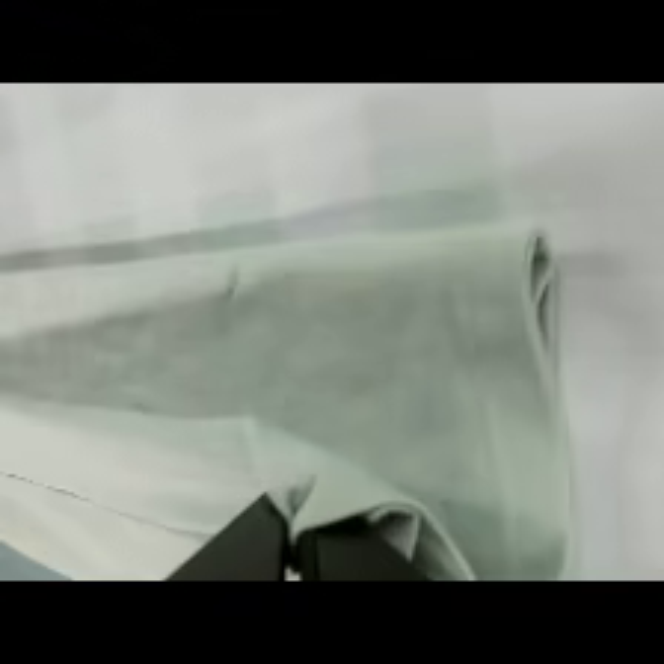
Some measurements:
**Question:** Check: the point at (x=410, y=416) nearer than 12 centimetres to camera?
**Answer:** Nope

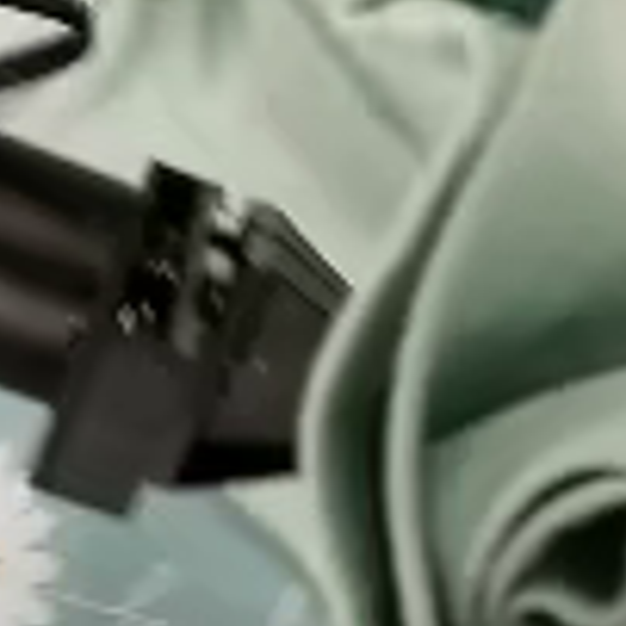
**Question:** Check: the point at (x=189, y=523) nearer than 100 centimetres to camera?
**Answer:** Yep

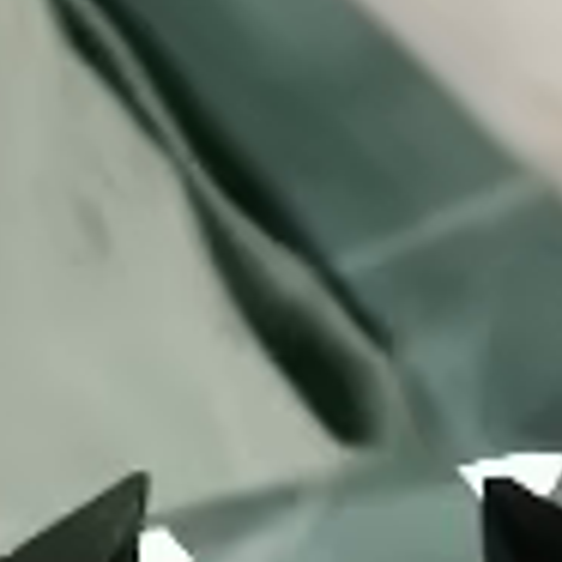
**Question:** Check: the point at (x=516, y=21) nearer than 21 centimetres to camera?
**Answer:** Yep

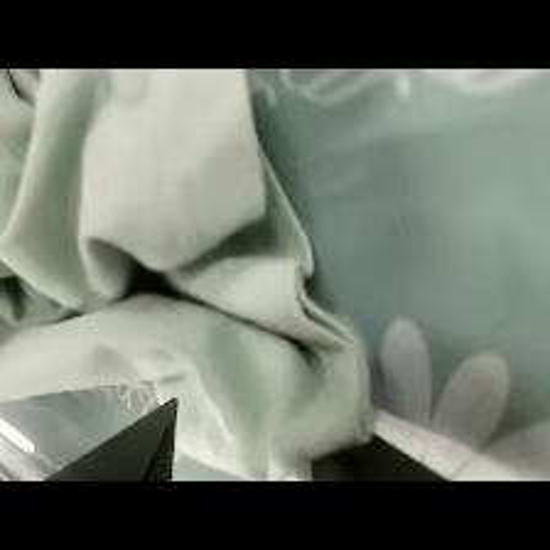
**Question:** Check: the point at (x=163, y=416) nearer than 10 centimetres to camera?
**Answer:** Nope

